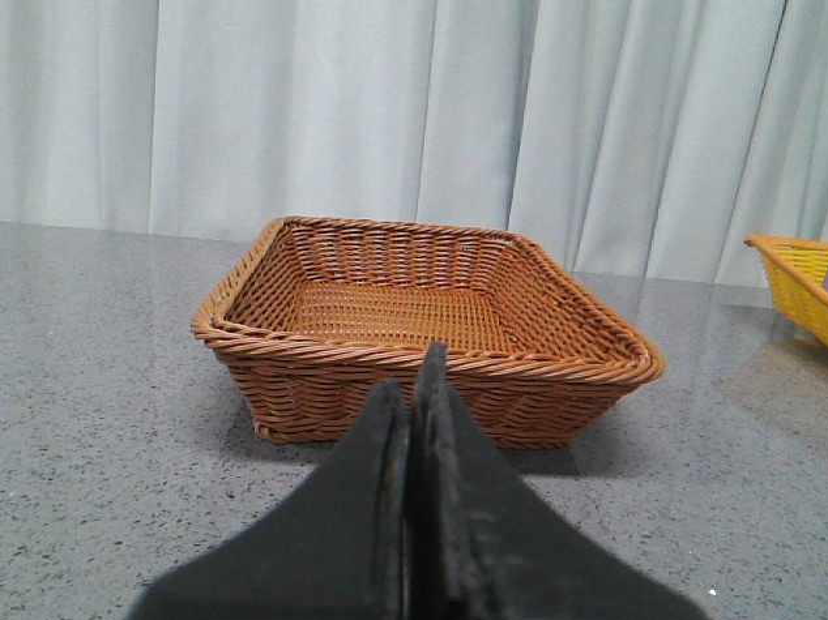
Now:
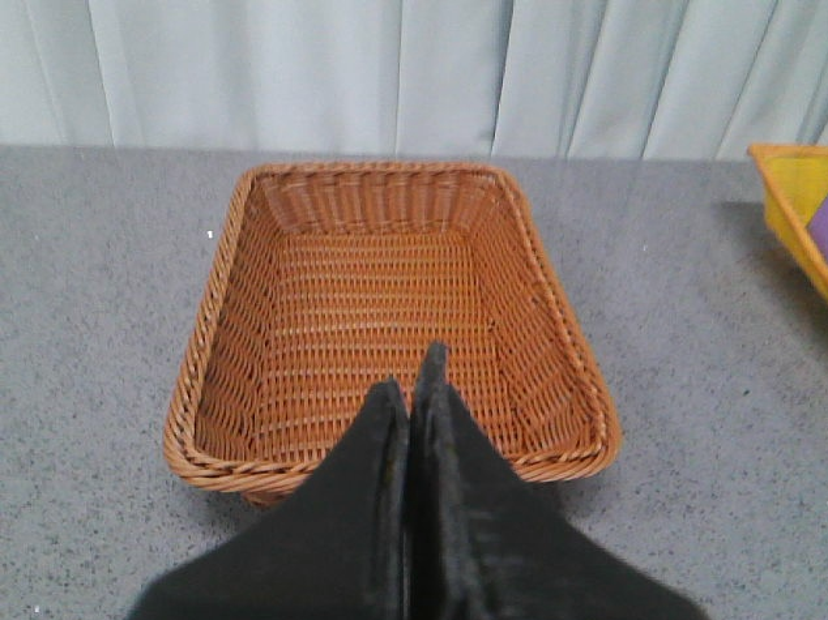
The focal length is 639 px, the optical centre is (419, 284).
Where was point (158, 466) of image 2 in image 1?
[164, 409]
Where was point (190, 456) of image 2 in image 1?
[218, 325]
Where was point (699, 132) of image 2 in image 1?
[696, 256]
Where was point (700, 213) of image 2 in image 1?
[708, 309]
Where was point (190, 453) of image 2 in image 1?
[218, 324]
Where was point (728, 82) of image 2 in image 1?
[717, 210]
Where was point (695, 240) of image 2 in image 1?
[707, 323]
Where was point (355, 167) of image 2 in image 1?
[381, 224]
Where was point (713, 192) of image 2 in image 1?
[718, 300]
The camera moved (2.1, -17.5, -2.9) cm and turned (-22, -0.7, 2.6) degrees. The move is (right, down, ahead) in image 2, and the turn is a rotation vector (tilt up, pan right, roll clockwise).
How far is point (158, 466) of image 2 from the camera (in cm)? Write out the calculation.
Match in image 1: (164, 409)
Lens distortion: small
Without the rotation = (164, 409) rotated by (22, 0.7, -2.6) degrees = (174, 172)
Shift in y = 172 - 466 = -294 px
Pixels from centre = 172 - 284 = -112 px
Depth = (focal length * move down - pixels from centre * move ahead) / shift = (639 * (-17.5) - (-112) * (-2.9)) / (-294) = (-11182.5 - 324.8) / (-294) = -11507.3 / (-294) = 39.1 cm
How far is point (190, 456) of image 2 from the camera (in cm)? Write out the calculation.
Match in image 1: (218, 325)
Lens distortion: small
Without the rotation = (218, 325) rotated by (22, 0.7, -2.6) degrees = (214, 82)
Shift in y = 82 - 456 = -374 px
Pixels from centre = 82 - 284 = -202 px
Depth = (focal length * move down - pixels from centre * move ahead) / shift = (639 * (-17.5) - (-202) * (-2.9)) / (-374) = (-11182.5 - 585.8) / (-374) = -11768.3 / (-374) = 31.5 cm
